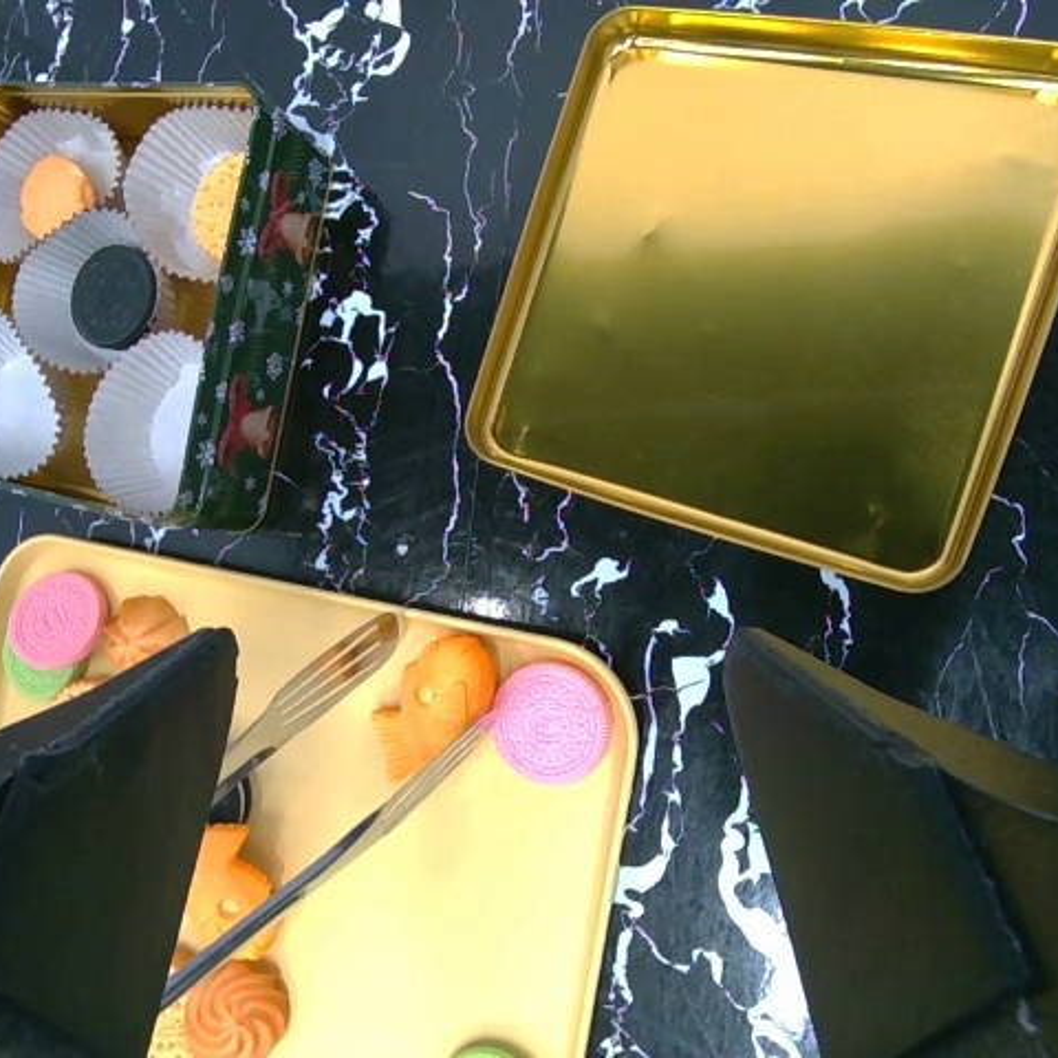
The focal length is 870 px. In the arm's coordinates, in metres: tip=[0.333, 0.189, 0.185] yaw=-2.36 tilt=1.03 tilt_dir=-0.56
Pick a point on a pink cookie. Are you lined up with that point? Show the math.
Pink cookie: at (552, 721)
Where the gripper would land if it went straight down: (656, 641)
Gap right in the image ~ -0.037 m
Gap up in the image ~ -0.028 m
Image right, in the arm's axes = (cos(yaw), sin(yaw)) = (cos(-2.36), sin(-2.36)) = (-0.710, -0.704)
Image up, in the arm's axes = (-sin(yaw), cos(yaw)) = (0.704, -0.710)
Move = gap right * image right + gap up * image up = -0.037 * (-0.710, -0.704) + (-0.028) * (0.704, -0.710) = (0.007, 0.046) m
Target = tip + move = (0.333, 0.189) + (0.007, 0.046) = (0.340, 0.235) m
Length of the move = sqrt(0.007**2 + 0.046**2) = 0.047 m
Lined up (within 0.02 m)? 0.047 >= 0.02, so no
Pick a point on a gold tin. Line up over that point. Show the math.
Gold tin: at (270, 331)
Where the gripper would land if it went straight down: (656, 641)
Gap right in the image ~ -0.143 m
Gap up in the image ~ 0.124 m
Image right, in the arm's axes = (cos(yaw), sin(yaw)) = (cos(-2.36), sin(-2.36)) = (-0.710, -0.704)
Image up, in the arm's axes = (-sin(yaw), cos(yaw)) = (0.704, -0.710)
Move = gap right * image right + gap up * image up = -0.143 * (-0.710, -0.704) + 0.124 * (0.704, -0.710) = (0.189, 0.013) m
Target = tip + move = (0.333, 0.189) + (0.189, 0.013) = (0.522, 0.202) m
Length of the move = sqrt(0.189**2 + 0.013**2) = 0.189 m
Lined up before moving (within 0.02 m)? 0.189 >= 0.02, so no
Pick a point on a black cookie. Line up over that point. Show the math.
Black cookie: at (111, 292)
Where the gripper would land if it went straight down: (656, 641)
Gap right in the image ~ -0.228 m
Gap up in the image ~ 0.155 m
Image right, in the arm's axes = (cos(yaw), sin(yaw)) = (cos(-2.36), sin(-2.36)) = (-0.710, -0.704)
Image up, in the arm's axes = (-sin(yaw), cos(yaw)) = (0.704, -0.710)
Move = gap right * image right + gap up * image up = -0.228 * (-0.710, -0.704) + 0.155 * (0.704, -0.710) = (0.271, 0.050) m
Target = tip + move = (0.333, 0.189) + (0.271, 0.050) = (0.604, 0.239) m
Length of the move = sqrt(0.271**2 + 0.050**2) = 0.276 m
Lined up before moving (within 0.02 m)? 0.276 >= 0.02, so no
